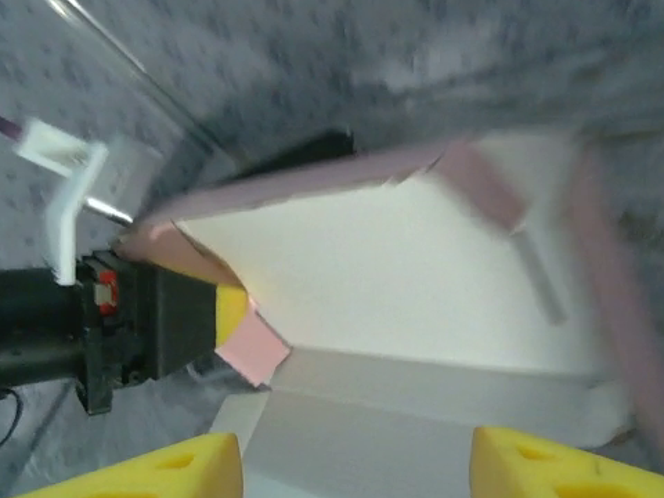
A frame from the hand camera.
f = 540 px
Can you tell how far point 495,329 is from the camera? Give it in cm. 23 cm
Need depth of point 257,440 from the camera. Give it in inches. 13 in
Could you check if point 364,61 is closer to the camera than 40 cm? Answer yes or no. no
